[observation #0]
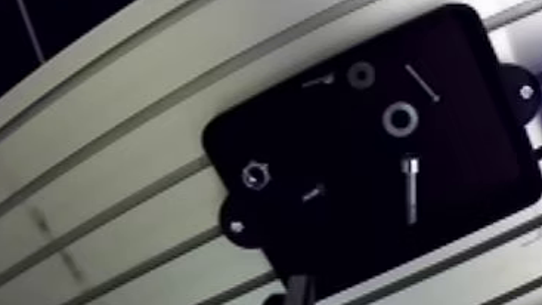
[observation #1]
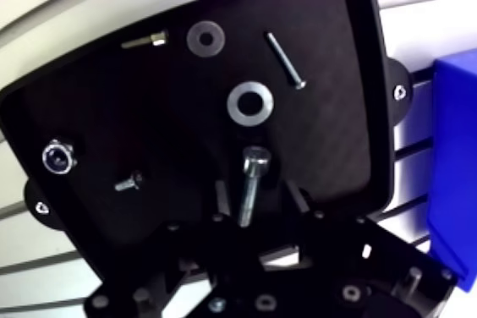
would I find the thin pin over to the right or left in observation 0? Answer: right
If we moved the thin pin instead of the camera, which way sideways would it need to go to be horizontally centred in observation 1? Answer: right
